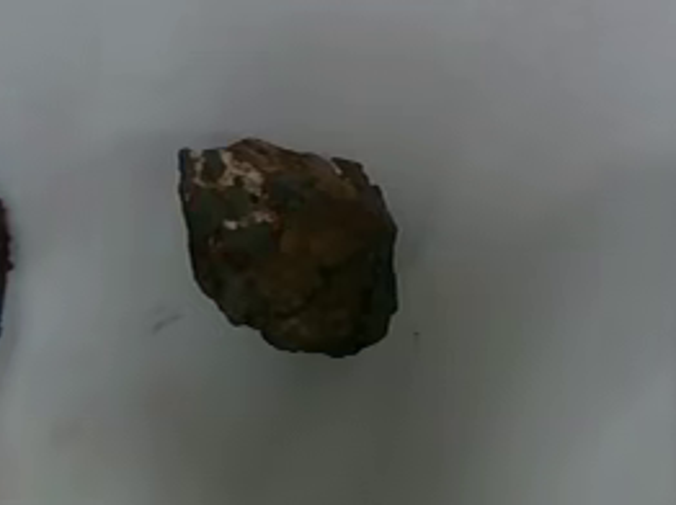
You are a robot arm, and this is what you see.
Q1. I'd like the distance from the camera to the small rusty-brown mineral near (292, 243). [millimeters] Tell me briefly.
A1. Depth: 98 millimeters.

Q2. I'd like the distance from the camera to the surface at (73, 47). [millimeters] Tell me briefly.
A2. Depth: 108 millimeters.

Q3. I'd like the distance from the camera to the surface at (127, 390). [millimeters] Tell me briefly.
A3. Depth: 127 millimeters.

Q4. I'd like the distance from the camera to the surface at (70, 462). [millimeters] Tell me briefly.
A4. Depth: 131 millimeters.

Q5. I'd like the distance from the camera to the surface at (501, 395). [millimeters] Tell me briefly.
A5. Depth: 130 millimeters.

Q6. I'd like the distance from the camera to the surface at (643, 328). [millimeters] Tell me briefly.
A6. Depth: 127 millimeters.

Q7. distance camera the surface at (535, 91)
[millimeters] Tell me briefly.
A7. Maybe 113 millimeters.

